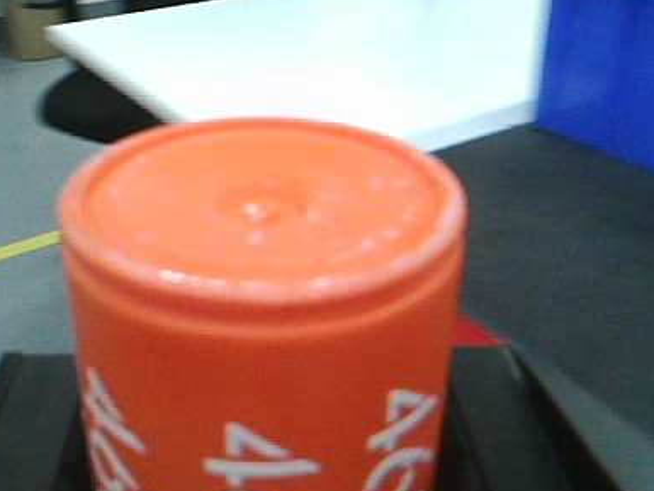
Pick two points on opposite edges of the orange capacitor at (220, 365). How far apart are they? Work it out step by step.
Physical size ≈ 4.0 cm
Opposite edges: (77, 365), (449, 365)
Size in pixels = 449 - 77 = 372 px
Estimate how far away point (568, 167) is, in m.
0.777
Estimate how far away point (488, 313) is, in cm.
58.7
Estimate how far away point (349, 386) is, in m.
0.081
